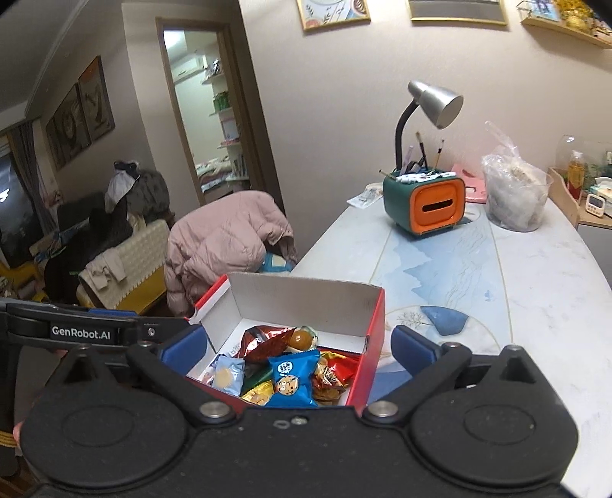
the spot at (64,217)/the cookie packet located at (293,377) farther from lens ... the spot at (64,217)
shallower of the spot at (413,253) and the spot at (184,159) ... the spot at (413,253)
depth at the spot at (118,106) ... 1.6 meters
